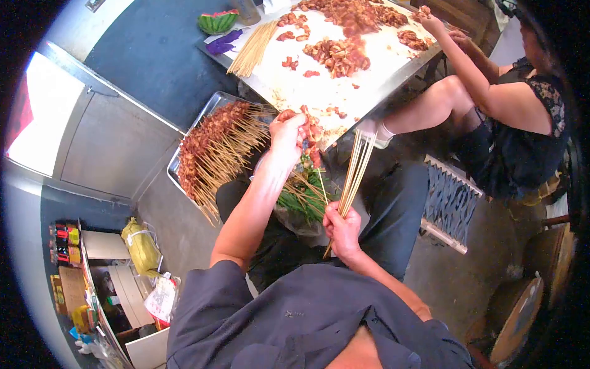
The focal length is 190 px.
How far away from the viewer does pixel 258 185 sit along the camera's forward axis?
13.79 inches

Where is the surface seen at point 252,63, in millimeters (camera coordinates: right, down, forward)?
(-130, -378, 495)

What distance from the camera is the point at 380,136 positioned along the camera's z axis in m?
0.68

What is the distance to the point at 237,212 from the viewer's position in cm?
34.8

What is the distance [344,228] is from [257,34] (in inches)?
27.15

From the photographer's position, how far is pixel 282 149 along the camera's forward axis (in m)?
0.35

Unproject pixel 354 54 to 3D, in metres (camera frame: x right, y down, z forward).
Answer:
(0.152, -0.335, 0.388)

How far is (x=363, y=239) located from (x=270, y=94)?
0.44 m

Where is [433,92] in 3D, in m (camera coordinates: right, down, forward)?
(0.396, -0.264, 0.390)

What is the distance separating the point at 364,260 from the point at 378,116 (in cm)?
53.3

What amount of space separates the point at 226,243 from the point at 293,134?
0.783 feet

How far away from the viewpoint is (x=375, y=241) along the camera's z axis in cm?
41.3

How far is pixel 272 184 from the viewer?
0.36 m

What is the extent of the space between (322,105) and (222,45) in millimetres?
517

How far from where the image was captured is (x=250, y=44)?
0.51 m

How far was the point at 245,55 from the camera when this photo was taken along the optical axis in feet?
1.66

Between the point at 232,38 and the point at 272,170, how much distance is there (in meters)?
0.63

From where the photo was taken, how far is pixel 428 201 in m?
0.52
